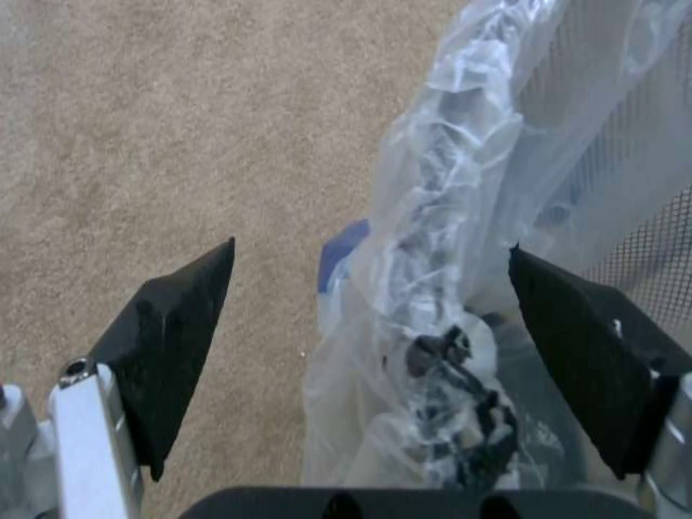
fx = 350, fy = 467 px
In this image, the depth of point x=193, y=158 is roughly 36 centimeters.
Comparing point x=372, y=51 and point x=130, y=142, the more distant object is point x=372, y=51.
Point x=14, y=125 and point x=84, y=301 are 16 centimeters apart.
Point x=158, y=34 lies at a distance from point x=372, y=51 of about 26 centimeters.
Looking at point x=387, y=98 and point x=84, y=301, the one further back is point x=387, y=98.
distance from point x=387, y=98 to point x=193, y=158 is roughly 23 centimeters
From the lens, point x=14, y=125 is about 35 centimeters away.
